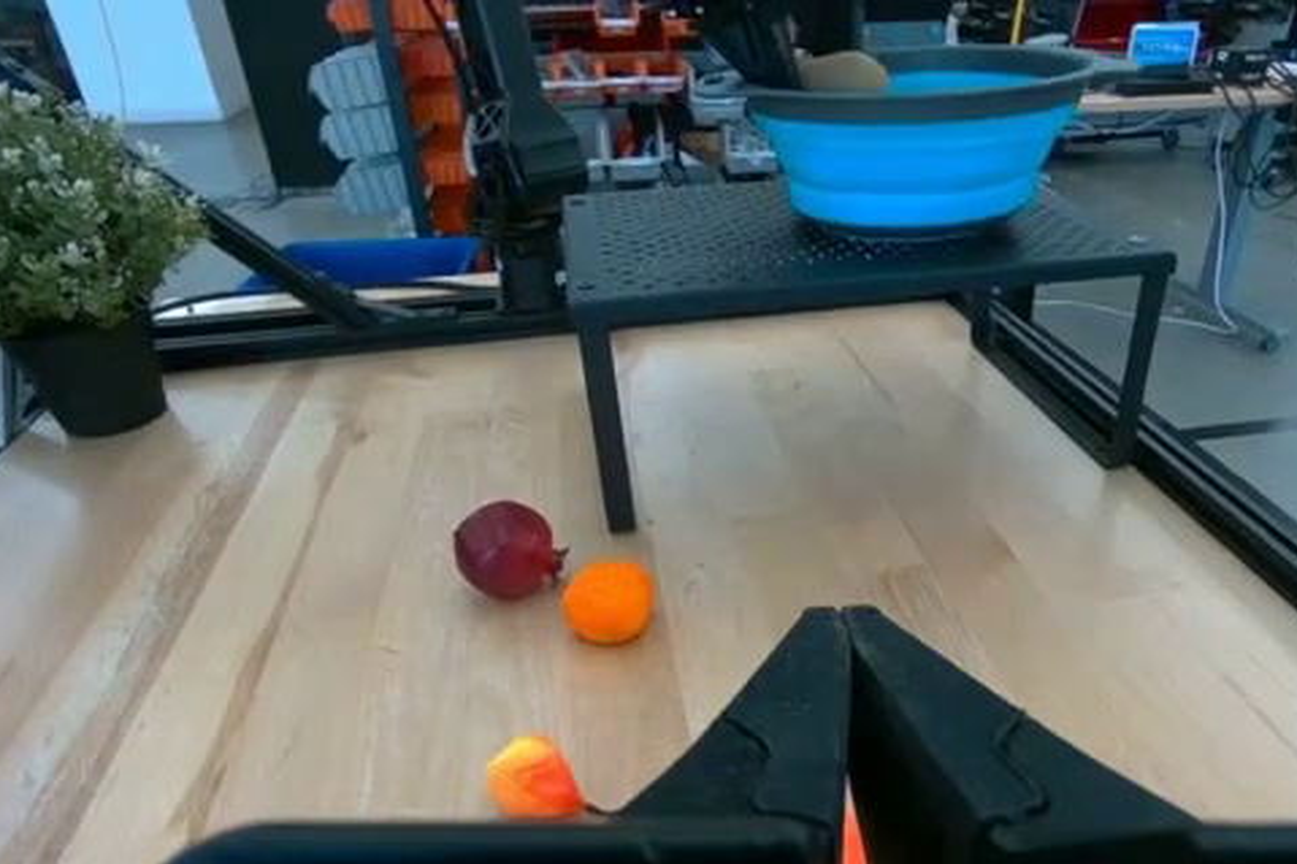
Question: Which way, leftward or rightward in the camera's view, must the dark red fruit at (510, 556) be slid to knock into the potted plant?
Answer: leftward

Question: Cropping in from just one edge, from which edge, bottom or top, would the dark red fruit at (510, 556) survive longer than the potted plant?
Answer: top

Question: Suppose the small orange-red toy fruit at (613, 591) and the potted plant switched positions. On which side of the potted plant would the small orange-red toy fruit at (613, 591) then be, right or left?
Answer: left

